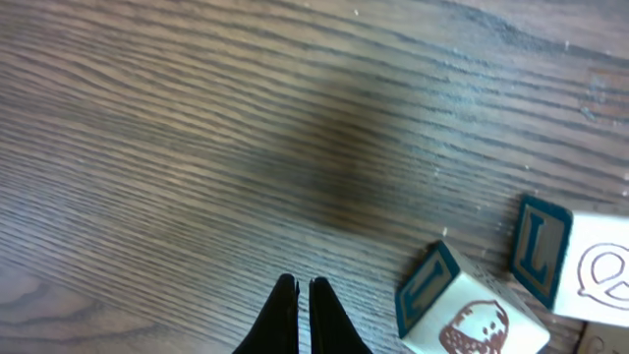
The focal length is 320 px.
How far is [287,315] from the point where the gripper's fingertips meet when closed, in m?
0.027

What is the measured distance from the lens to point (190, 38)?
0.127 m

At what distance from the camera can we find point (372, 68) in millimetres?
116

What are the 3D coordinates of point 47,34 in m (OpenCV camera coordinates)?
(-0.116, -0.062, 0.139)

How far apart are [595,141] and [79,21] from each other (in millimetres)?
205

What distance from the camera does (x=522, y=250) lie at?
0.107 meters

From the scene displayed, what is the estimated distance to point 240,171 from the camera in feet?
0.428

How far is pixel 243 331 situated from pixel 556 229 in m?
0.123

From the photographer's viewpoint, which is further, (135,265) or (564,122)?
(135,265)

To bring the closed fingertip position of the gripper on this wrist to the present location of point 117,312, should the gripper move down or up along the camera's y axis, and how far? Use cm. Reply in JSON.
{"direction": "down", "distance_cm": 3.0}

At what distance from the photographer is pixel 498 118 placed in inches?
4.35

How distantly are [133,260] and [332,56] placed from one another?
4.92 inches

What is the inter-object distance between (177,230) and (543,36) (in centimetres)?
15.7

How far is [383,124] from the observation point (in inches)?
4.64

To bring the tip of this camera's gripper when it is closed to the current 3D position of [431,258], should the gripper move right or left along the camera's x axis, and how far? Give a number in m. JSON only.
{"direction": "right", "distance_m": 0.044}

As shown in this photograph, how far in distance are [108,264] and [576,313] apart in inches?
7.01

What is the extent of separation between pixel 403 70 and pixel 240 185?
77mm

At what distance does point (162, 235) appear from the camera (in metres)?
0.141

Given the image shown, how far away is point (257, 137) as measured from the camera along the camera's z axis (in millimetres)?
127

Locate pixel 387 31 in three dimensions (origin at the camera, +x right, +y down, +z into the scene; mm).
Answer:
(27, -52, 114)

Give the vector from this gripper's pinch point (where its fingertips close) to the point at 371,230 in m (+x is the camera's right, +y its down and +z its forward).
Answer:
(0.024, -0.014, 0.029)

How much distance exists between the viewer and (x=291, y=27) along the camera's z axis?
12.0 centimetres

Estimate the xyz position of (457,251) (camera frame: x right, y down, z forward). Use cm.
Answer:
(5.4, 2.8, 11.7)

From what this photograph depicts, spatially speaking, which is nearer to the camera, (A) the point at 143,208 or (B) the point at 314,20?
(B) the point at 314,20
